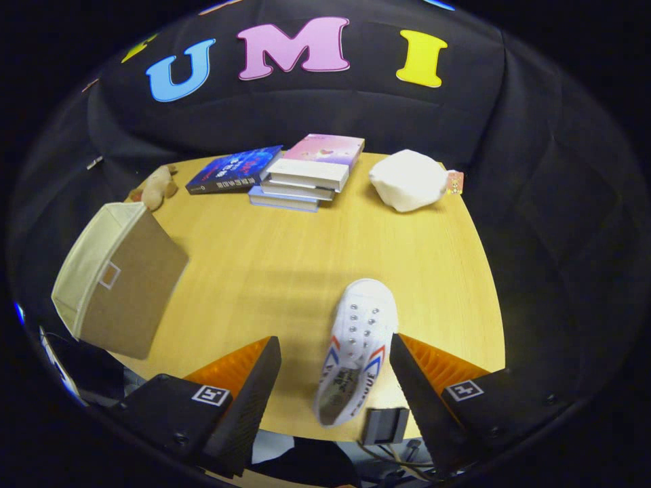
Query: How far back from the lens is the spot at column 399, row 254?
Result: 15.2 inches
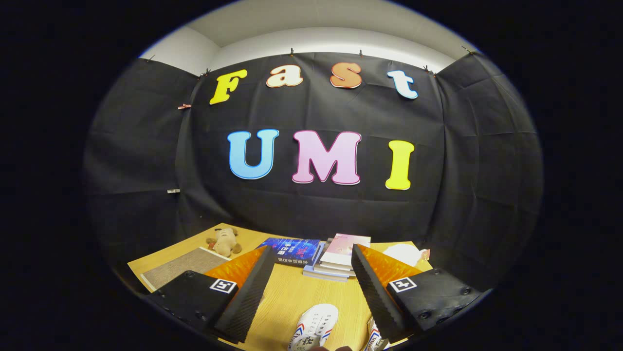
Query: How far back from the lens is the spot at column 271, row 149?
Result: 32.7 inches
